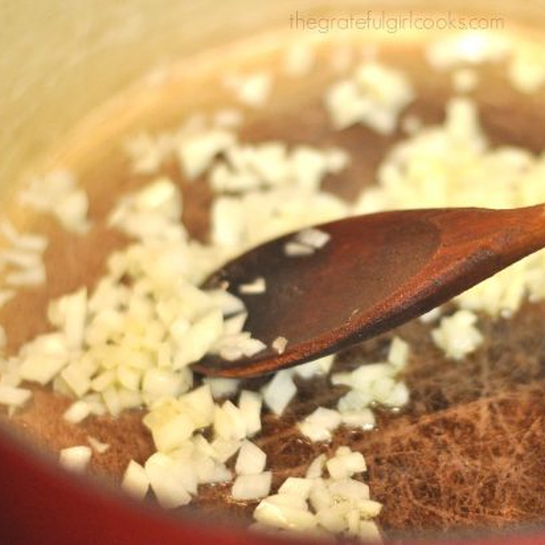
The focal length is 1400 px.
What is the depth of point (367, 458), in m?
0.282
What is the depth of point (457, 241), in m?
0.283
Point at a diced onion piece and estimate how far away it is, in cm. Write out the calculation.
Pixel: (285, 515)
Edges: (255, 508), (316, 523)
Span in the image = √((316 − 255)² + (523 − 508)²) = 63 px
Actual span ≈ 1.2 cm
Distance from the camera = focal length × actual span / span in the image = 1400 × 1.2 / 63 = 26.7 cm
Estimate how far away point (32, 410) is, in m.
0.293
